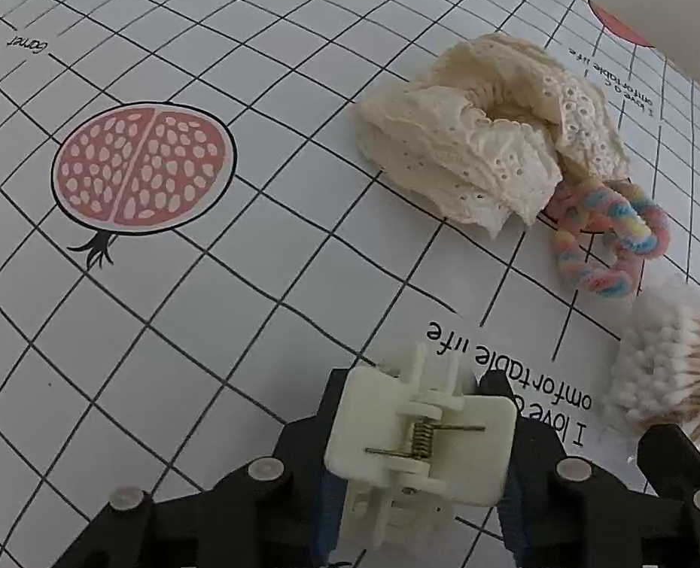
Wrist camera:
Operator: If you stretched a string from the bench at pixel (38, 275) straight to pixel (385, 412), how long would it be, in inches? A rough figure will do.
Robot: 5 inches
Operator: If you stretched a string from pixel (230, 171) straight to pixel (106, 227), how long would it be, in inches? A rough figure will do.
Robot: 2 inches
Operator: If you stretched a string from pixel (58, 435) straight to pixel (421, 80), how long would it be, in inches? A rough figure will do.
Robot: 7 inches
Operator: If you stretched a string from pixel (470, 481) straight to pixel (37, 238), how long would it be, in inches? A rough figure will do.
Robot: 6 inches
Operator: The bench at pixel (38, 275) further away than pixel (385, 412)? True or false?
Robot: True
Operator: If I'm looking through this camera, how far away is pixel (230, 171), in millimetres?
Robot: 155 millimetres
